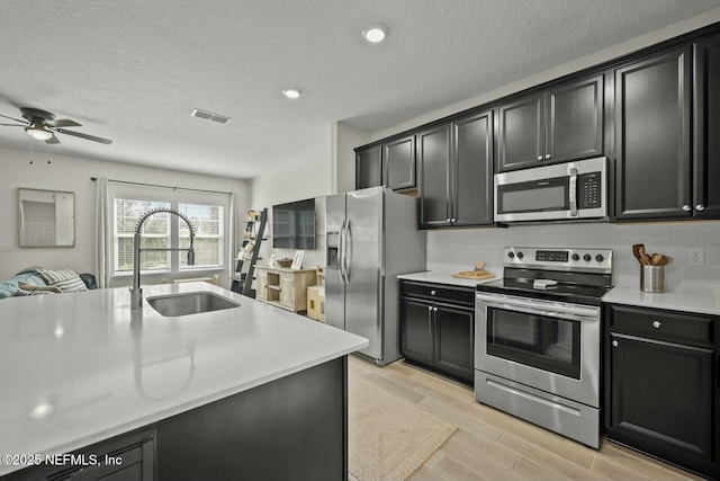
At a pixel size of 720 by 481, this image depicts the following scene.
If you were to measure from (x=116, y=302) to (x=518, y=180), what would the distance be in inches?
115

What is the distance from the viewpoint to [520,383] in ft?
7.23

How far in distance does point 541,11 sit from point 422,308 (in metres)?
2.41

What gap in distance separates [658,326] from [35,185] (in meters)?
7.46

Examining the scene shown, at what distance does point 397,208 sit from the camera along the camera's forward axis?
3.16 m

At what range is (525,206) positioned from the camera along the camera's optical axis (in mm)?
2473

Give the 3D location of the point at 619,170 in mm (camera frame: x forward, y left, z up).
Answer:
(2084, -1769, 476)

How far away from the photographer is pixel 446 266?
11.1 feet

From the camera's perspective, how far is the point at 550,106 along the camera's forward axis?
7.83 feet

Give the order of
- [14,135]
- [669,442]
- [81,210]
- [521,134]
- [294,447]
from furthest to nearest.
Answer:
[81,210] > [14,135] > [521,134] > [669,442] > [294,447]

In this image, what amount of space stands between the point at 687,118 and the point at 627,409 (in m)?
1.79

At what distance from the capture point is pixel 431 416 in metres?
2.23

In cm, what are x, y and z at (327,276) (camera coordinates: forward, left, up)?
(363, 38, -43)

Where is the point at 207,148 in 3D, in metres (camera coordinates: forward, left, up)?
(4.71, 2.35, 1.42)

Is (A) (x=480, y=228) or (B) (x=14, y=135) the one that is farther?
(B) (x=14, y=135)

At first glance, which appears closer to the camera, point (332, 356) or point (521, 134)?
point (332, 356)

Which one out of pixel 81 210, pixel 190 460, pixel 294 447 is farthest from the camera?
pixel 81 210

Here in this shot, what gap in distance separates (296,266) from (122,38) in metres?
3.84

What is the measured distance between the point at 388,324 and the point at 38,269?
5009mm

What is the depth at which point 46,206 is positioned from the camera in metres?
4.78

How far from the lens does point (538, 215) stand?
240 cm

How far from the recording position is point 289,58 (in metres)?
2.44
